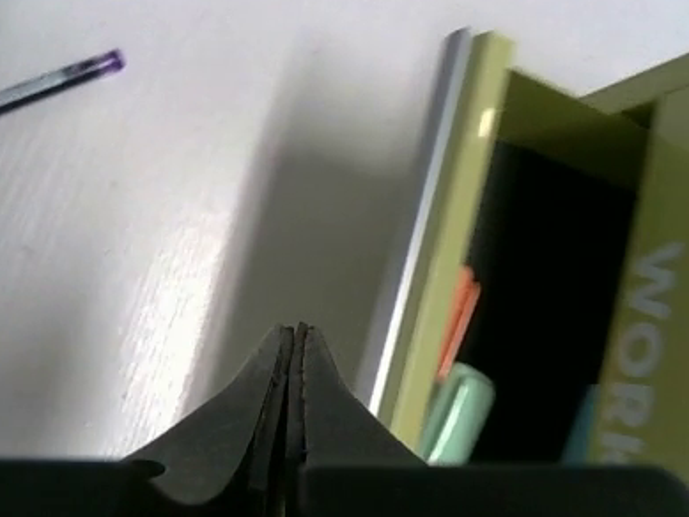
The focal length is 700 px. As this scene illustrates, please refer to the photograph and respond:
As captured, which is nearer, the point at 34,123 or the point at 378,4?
the point at 34,123

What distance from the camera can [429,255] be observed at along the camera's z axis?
21.4 centimetres

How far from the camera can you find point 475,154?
221 mm

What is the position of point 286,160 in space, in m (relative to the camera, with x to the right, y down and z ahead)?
(-0.030, -0.049, 0.350)

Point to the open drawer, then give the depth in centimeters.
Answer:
[537,293], 29.6 centimeters

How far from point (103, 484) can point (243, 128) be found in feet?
1.053

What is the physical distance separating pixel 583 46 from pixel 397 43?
0.128 meters

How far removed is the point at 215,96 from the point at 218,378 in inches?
5.38

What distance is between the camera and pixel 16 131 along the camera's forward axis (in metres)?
0.304

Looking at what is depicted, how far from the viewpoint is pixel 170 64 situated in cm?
33.2

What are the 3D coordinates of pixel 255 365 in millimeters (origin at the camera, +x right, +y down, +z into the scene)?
(-15, 18, 118)

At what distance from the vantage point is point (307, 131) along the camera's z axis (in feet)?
1.167

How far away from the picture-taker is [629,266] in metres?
0.236

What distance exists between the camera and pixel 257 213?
34.2 cm

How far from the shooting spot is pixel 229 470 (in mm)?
75

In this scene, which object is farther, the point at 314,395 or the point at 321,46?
the point at 321,46

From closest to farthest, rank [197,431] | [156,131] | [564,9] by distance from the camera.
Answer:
1. [197,431]
2. [156,131]
3. [564,9]

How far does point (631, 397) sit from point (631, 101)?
0.380ft
